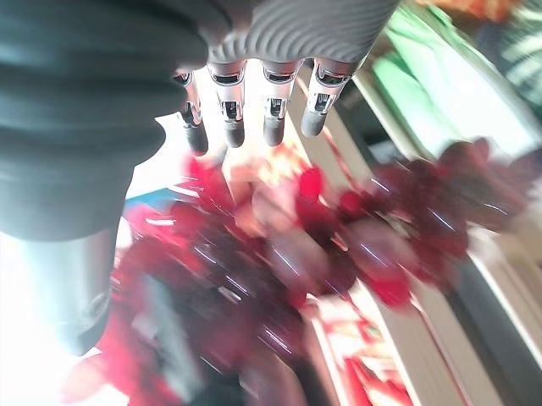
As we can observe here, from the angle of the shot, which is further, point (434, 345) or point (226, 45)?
point (434, 345)

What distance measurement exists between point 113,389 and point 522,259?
0.547 meters

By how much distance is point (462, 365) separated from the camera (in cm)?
32.6

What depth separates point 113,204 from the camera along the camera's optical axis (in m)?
0.063

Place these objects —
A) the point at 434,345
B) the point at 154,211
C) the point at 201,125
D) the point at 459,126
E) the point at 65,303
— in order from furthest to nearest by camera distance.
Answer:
the point at 459,126
the point at 434,345
the point at 154,211
the point at 201,125
the point at 65,303

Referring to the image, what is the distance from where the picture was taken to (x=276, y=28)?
71 millimetres

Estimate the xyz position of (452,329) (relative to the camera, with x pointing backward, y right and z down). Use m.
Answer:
(-0.350, 0.251, 0.147)

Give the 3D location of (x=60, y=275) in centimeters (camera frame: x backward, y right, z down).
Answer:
(-6.2, -4.5, 1.4)

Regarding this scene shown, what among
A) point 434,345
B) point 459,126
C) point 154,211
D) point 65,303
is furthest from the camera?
point 459,126

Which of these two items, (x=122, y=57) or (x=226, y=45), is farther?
(x=226, y=45)

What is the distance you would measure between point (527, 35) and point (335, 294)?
1.530 ft

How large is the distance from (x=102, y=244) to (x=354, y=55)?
9.3 centimetres

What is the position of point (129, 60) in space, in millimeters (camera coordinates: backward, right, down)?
(-47, -22, -27)

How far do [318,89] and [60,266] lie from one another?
0.120 metres

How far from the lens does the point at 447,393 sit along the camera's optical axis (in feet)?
0.989

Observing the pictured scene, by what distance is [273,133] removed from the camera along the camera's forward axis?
6.37 inches

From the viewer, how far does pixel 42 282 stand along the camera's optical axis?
0.060 meters

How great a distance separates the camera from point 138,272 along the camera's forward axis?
0.539ft

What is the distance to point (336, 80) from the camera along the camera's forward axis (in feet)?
0.368

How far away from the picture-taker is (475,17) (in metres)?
0.398

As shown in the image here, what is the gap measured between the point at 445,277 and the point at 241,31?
0.583 ft

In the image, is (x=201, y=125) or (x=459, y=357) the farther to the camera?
(x=459, y=357)

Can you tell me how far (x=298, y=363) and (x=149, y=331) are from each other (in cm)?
8.6
